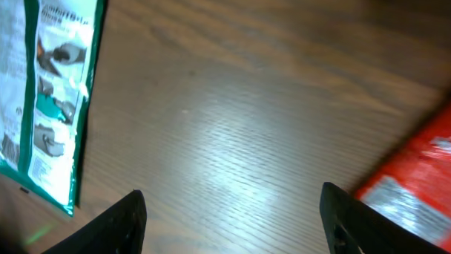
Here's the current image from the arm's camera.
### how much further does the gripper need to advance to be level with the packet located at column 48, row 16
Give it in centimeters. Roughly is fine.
17 centimeters

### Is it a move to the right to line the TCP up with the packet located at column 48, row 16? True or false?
False

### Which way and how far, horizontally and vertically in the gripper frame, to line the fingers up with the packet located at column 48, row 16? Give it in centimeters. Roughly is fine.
Left by 17 centimeters, then up by 7 centimeters

